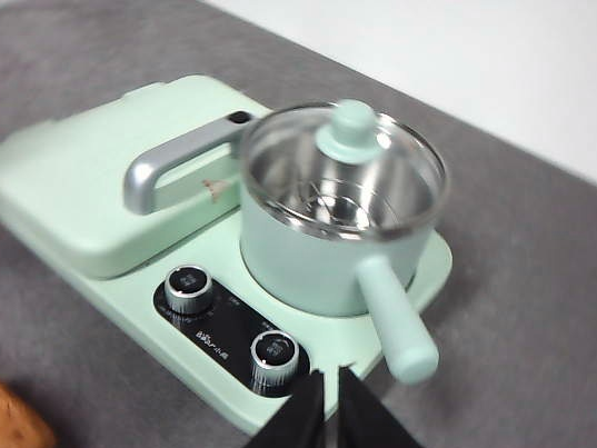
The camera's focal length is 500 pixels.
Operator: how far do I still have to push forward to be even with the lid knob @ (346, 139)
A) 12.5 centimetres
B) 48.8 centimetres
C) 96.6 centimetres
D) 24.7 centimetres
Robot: D) 24.7 centimetres
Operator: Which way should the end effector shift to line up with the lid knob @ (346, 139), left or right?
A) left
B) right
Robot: B) right
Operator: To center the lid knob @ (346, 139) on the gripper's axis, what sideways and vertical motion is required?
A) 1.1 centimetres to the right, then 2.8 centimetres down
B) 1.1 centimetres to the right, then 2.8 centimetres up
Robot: B) 1.1 centimetres to the right, then 2.8 centimetres up
